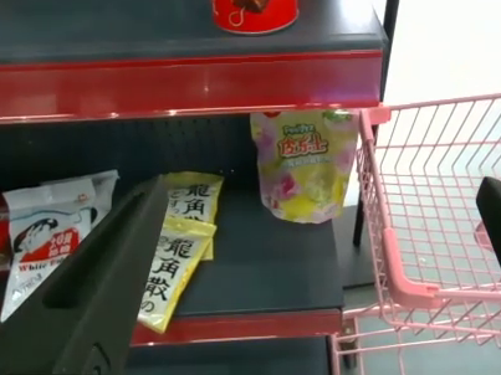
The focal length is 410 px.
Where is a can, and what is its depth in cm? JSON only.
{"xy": [256, 9], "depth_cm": 28.3}
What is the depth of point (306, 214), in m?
0.691
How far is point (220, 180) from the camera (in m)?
0.760
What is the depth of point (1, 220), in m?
0.683
